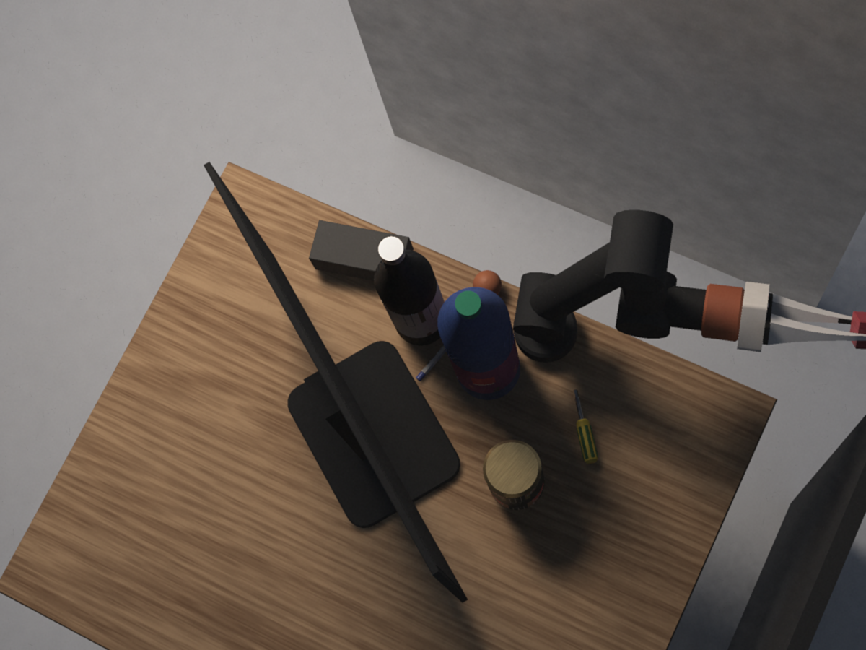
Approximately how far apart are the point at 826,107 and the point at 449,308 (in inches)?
23.04

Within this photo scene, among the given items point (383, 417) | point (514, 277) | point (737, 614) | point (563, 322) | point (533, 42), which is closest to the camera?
point (563, 322)

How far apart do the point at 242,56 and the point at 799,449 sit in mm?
1334

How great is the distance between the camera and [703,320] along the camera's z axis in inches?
66.02

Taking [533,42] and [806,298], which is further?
[806,298]

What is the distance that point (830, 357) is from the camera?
255.4cm

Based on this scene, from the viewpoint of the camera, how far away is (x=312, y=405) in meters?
1.931

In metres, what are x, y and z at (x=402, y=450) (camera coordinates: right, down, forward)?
(-0.041, 0.168, 1.900)

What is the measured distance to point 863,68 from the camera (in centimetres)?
171.2

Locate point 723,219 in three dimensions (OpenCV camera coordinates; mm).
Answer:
(489, -177, 2378)

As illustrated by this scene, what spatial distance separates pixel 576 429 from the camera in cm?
188.0

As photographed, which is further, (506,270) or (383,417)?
(506,270)

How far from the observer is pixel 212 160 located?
280.1 centimetres

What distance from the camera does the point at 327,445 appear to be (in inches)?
75.33

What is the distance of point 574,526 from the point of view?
1856 mm

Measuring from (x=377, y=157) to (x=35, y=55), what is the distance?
76.1 cm

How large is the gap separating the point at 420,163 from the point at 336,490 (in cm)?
101.4

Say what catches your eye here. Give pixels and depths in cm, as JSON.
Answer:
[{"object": "ball", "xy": [488, 281], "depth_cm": 192.0}, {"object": "box", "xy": [349, 249], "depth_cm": 194.3}]
